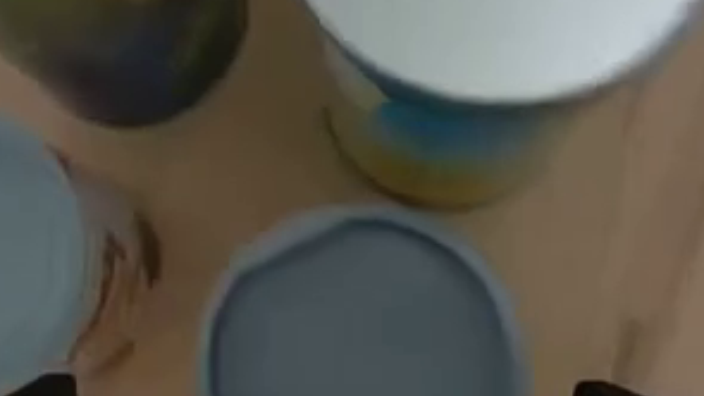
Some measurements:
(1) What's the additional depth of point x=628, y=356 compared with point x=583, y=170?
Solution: About 0.033 metres
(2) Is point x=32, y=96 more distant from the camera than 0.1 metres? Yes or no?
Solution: Yes
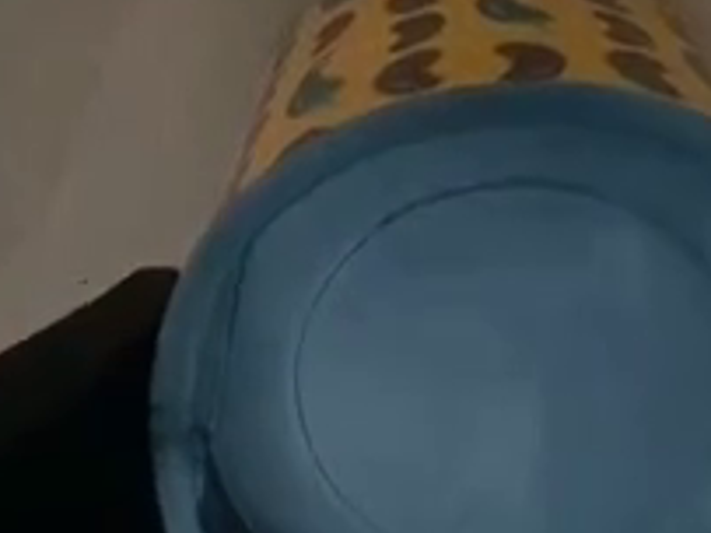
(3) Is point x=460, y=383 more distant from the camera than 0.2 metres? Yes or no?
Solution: No
